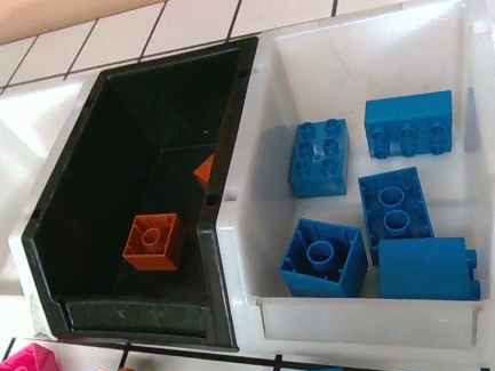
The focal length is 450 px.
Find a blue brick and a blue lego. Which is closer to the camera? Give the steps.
Blue brick: pixel (325, 260), depth ≈ 21.5 cm
Blue lego: pixel (409, 126), depth ≈ 25.6 cm
Depths: 21.5 < 25.6
Answer: blue brick
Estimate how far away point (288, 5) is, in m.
0.42
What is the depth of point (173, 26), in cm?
47.4
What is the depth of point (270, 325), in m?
0.21
